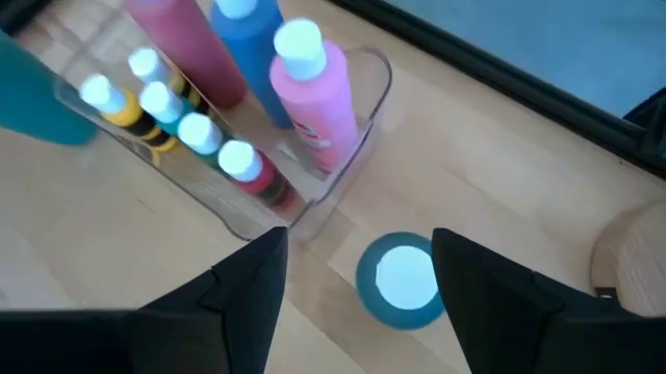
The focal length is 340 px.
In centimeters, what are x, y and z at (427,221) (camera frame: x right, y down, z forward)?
(8.9, 3.4, 31.4)

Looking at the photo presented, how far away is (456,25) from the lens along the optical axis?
1357 mm

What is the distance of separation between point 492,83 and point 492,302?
321mm

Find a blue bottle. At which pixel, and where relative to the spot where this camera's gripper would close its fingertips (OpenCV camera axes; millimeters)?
[404, 281], offset (21, 24, 39)

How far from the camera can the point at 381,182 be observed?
331mm

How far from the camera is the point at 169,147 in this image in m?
0.369

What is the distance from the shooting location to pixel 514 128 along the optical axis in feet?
1.076

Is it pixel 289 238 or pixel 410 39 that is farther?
pixel 410 39

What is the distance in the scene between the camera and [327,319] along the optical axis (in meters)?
0.301

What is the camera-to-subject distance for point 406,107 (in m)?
0.350

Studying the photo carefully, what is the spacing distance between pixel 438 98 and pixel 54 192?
43.6cm

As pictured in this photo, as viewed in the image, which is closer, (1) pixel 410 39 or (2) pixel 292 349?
(2) pixel 292 349

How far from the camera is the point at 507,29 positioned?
1.320m

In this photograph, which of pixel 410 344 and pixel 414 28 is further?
pixel 414 28

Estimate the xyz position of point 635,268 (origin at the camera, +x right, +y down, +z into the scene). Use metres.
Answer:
(0.226, 0.062, 0.249)

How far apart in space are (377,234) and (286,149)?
12.8 centimetres

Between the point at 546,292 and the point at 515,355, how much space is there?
0.014 m

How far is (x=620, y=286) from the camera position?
0.248 meters
